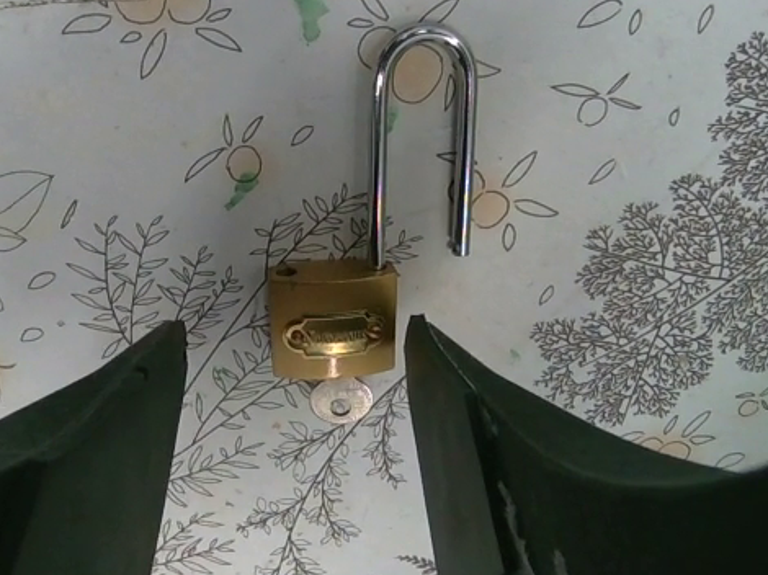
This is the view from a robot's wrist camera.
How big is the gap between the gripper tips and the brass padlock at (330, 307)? I'd put it at 0.010 m.
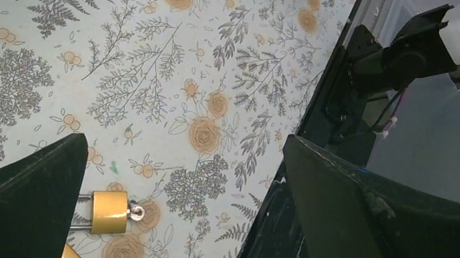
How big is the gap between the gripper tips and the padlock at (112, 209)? I'd put it at 0.183 m.
